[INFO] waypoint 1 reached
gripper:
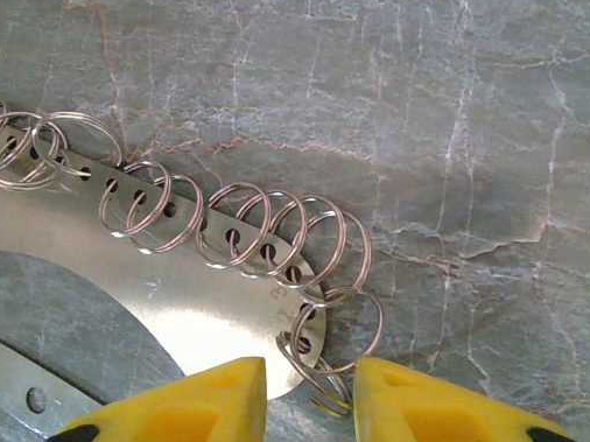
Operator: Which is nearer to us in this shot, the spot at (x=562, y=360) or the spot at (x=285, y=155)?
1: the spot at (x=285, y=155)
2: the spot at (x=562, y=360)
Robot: 2
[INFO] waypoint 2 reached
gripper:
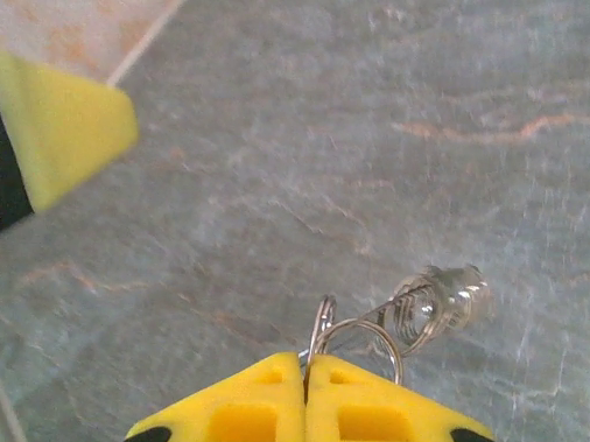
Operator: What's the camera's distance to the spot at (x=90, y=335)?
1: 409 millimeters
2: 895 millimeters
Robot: 1
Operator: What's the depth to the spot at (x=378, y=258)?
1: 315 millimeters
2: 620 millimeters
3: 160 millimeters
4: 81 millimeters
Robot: 1
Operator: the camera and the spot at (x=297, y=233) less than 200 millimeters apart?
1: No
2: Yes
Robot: 1
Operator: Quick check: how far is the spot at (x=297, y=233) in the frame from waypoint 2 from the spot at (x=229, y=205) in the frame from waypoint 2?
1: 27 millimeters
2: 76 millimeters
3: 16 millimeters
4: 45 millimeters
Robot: 2
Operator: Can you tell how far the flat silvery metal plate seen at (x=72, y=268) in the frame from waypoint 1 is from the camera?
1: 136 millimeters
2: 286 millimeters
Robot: 1
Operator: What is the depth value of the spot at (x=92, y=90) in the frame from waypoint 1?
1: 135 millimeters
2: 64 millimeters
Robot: 1
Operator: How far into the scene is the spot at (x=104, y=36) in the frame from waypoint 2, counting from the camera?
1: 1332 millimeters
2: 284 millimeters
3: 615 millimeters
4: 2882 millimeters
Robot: 3
